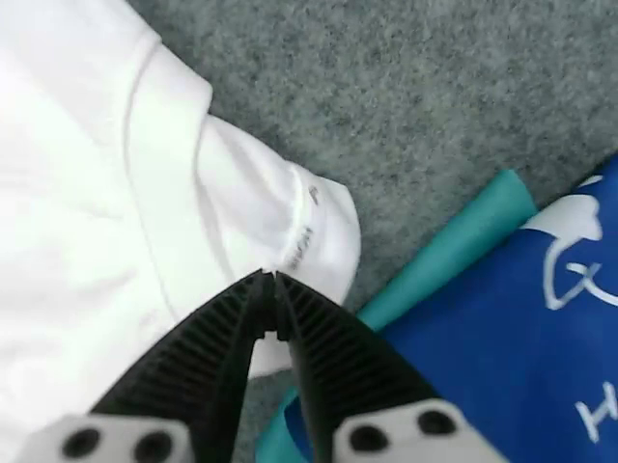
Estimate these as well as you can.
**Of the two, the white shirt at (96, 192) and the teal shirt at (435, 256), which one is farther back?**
I think the teal shirt.

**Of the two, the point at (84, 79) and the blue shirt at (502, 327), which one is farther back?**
I think the blue shirt at (502, 327).

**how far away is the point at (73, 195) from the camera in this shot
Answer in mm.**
That's 133 millimeters.

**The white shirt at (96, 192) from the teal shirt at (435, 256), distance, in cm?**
Roughly 11.2 centimeters.

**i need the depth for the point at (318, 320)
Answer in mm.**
Depth: 109 millimeters.

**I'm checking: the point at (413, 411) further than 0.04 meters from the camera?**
yes

